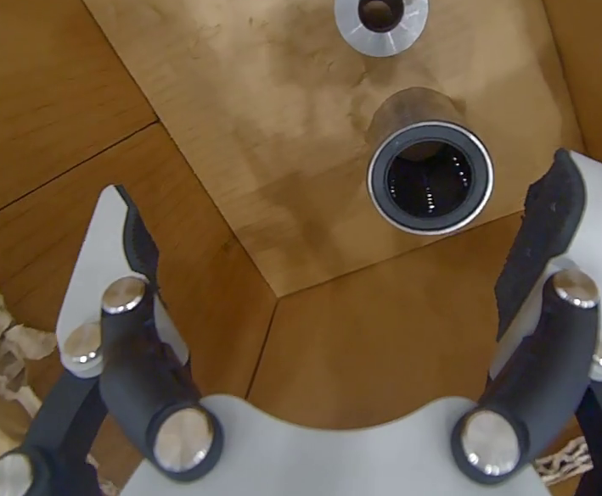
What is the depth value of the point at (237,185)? 25.3 centimetres.
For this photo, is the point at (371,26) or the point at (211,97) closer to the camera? The point at (371,26).
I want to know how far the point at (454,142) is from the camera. 14.9 centimetres.
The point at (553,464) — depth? 13.3 centimetres.
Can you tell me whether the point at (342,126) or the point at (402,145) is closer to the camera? The point at (402,145).
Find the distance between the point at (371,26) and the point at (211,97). 10.9 centimetres.
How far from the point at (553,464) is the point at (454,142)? 11.5 centimetres.
